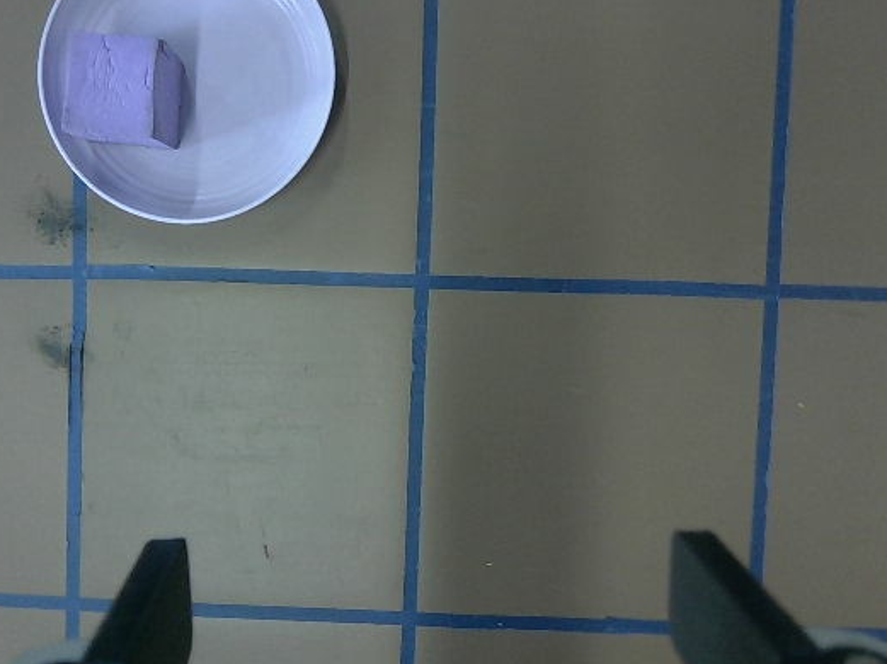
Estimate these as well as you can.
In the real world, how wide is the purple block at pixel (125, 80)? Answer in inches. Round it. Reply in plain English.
The span of the purple block at pixel (125, 80) from edge to edge is 3 inches.

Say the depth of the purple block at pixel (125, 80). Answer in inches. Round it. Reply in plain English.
The estimated depth of the purple block at pixel (125, 80) from the camera is 19 inches.

